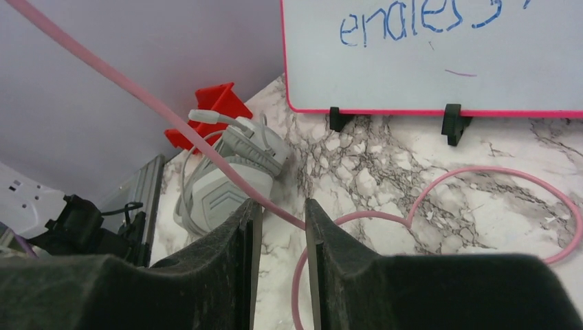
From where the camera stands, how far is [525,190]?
9.65 inches

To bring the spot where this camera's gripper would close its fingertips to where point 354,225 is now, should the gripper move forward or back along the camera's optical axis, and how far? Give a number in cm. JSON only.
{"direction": "forward", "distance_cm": 16.8}

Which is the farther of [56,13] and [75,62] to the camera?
[75,62]

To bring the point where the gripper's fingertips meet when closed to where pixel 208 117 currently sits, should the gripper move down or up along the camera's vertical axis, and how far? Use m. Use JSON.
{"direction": "up", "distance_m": 0.067}

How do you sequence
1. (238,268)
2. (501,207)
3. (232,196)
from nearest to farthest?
(238,268)
(501,207)
(232,196)

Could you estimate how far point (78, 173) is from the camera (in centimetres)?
73.0

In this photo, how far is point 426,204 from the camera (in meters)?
0.287

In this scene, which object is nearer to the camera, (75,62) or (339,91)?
(339,91)

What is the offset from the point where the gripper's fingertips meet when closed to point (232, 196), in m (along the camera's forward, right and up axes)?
(0.196, -0.065, -0.015)

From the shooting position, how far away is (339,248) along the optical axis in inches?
3.25

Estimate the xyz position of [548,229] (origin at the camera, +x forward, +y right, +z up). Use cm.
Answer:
(22.1, 19.2, -4.7)

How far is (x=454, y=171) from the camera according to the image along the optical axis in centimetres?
28.9

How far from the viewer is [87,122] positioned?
26.02 inches

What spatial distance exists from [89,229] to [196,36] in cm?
41.2

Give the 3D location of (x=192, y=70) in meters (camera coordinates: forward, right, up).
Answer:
(0.646, -0.218, 0.210)

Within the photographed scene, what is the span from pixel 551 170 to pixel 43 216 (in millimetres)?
599

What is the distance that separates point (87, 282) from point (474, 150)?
0.330 metres

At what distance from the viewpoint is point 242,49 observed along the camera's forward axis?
0.644 metres

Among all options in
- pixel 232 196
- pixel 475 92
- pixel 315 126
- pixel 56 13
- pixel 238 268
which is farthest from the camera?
pixel 56 13

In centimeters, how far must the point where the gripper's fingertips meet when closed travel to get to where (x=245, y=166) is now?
20.9

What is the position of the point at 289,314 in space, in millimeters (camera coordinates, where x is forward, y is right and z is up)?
(297, -4, -148)

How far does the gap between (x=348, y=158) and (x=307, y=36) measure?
0.188 m

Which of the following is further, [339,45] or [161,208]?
[161,208]

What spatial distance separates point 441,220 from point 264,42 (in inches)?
20.90

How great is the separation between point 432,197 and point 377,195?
5.7 centimetres

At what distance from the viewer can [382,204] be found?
314 mm

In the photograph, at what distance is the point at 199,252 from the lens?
80 mm
